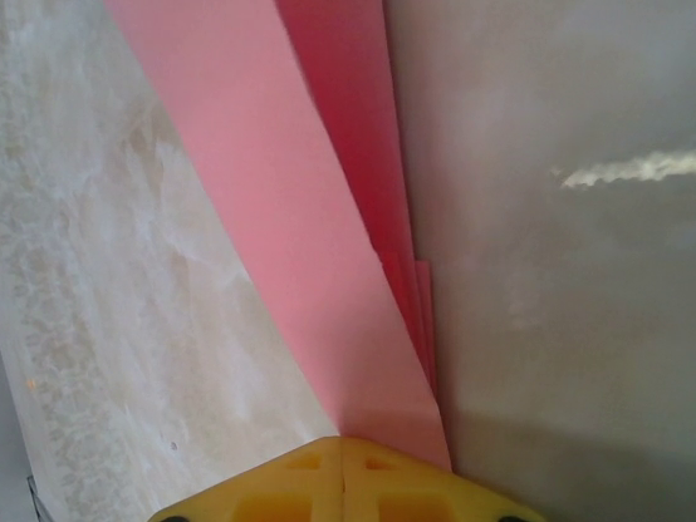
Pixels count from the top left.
Operator: Please tell me the depth of the point at (520, 393) as seen from the camera. Measure in millimetres. Number only.
Robot: 65
Operator: The point at (224, 308) vs the point at (322, 520), which is nearer the lens?
Robot: point at (322, 520)
Operator: For this image, determine the depth of the point at (361, 459). Measure in millimetres. Number only.
Robot: 79
Operator: Can you tell how much farther the camera is from the point at (209, 415) than from the point at (332, 513)? Measure in millimetres. Number only.
Robot: 77
Operator: How far off is the point at (266, 397) from whoever took this picture? Measure in millimetres. Number only.
Robot: 114
